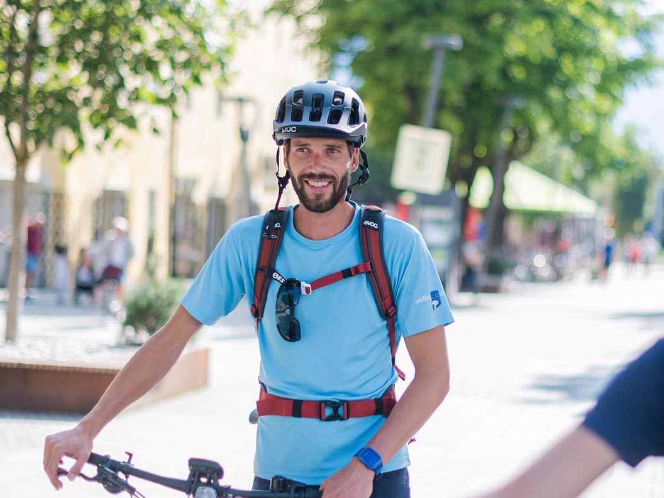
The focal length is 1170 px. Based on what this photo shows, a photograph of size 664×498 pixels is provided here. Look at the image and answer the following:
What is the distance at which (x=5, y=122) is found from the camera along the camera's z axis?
12110mm

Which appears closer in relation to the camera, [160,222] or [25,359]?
[25,359]

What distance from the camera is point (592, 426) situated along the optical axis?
1823 millimetres

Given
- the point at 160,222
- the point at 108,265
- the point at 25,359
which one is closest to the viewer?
the point at 25,359

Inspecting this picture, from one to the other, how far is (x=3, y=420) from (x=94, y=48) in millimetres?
3728

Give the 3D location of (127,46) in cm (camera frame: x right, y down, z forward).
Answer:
(-201, -199, 1170)

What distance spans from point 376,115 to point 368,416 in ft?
88.3

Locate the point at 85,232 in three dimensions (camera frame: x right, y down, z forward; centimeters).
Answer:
(-610, -41, 2942)

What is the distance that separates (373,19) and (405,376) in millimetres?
23018

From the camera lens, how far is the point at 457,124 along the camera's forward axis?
29172mm

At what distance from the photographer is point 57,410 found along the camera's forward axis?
10566mm

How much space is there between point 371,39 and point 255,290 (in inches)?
933

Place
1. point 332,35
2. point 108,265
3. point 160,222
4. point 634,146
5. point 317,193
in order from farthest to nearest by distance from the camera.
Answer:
1. point 634,146
2. point 160,222
3. point 332,35
4. point 108,265
5. point 317,193

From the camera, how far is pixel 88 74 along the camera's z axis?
11.9 meters

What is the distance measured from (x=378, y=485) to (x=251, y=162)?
37.9 metres

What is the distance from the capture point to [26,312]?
69.7ft

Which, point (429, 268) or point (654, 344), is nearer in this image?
point (654, 344)

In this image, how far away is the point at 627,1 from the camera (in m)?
29.7

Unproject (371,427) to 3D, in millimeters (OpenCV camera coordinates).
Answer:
(106, 481, 3151)

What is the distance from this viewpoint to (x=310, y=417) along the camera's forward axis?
3.11m

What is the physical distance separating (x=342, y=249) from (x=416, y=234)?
0.21 meters

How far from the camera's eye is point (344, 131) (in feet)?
10.6

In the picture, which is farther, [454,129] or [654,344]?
[454,129]
